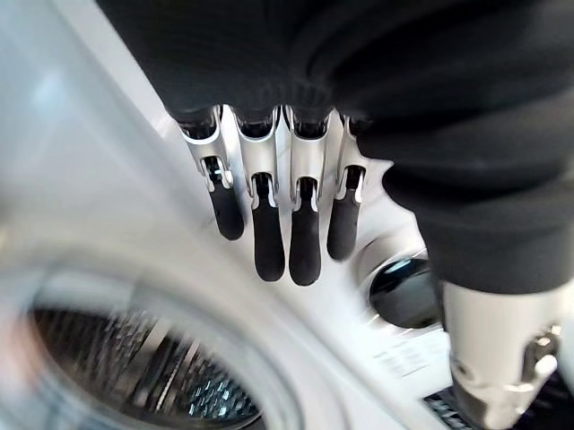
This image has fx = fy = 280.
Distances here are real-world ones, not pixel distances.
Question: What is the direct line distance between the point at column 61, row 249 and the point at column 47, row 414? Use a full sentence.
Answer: The direct distance between the point at column 61, row 249 and the point at column 47, row 414 works out to 264mm.

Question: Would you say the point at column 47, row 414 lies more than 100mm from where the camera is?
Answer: Yep.

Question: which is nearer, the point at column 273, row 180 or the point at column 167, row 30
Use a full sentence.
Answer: The point at column 273, row 180 and the point at column 167, row 30 differ in depth, and the closer of them is the point at column 167, row 30.

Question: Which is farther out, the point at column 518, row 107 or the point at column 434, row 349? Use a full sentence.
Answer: Comparing the point at column 434, row 349 and the point at column 518, row 107, the more distant object is the point at column 434, row 349.

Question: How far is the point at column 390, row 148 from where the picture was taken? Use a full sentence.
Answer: The point at column 390, row 148 is at a depth of 61mm.

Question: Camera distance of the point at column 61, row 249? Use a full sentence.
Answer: The depth at the point at column 61, row 249 is 203mm.

